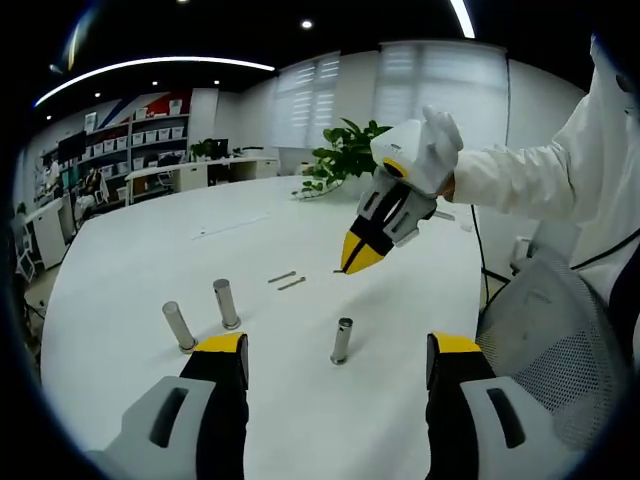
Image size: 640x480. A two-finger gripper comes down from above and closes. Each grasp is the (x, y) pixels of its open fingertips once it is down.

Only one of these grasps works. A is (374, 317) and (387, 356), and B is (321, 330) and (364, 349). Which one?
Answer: B

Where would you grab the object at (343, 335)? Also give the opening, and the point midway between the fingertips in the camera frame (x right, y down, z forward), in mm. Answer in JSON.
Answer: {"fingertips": [[323, 340], [358, 340]], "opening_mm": 37, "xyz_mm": [9, 99, 202]}

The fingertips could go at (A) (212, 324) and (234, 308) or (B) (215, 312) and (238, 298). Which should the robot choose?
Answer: B

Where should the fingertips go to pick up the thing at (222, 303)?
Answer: [[209, 307], [242, 300]]

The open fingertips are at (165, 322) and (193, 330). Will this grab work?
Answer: Yes

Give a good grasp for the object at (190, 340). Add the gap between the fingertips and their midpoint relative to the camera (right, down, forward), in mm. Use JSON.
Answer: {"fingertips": [[166, 344], [190, 309]], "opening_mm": 57, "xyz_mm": [-168, 89, 173]}

